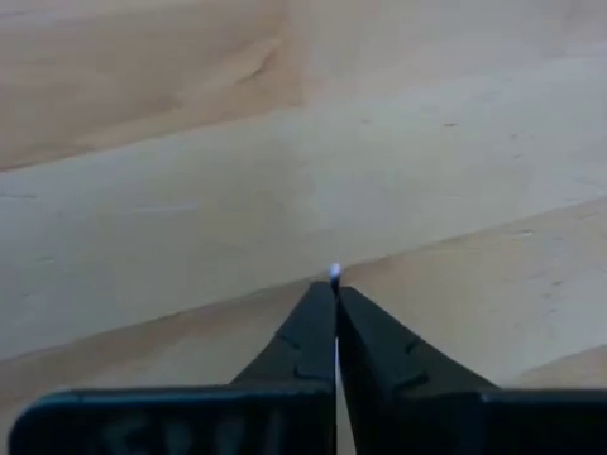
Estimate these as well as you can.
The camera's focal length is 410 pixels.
Checking: how far is the spot at pixel column 359, row 389 from my camera right now? Give it in centimetres. Roughly 7.9 cm
Checking: how far is the spot at pixel column 326, row 143 from my camera right now? Give it in centimetres. Roughly 10.0 cm
Checking: how far is the spot at pixel column 579, row 154 from my camera right now? Give it in centimetres. Roughly 11.1 cm
Checking: how far is the spot at pixel column 519, row 166 from my camera right now? Give it in centimetres. Roughly 10.8 cm
Checking: how far is the spot at pixel column 568, row 133 from my camera right now? Give it in centimetres. Roughly 11.0 cm
Checking: how far is the spot at pixel column 257, row 181 from my camera right now? Give it in centimetres. Roughly 9.8 cm
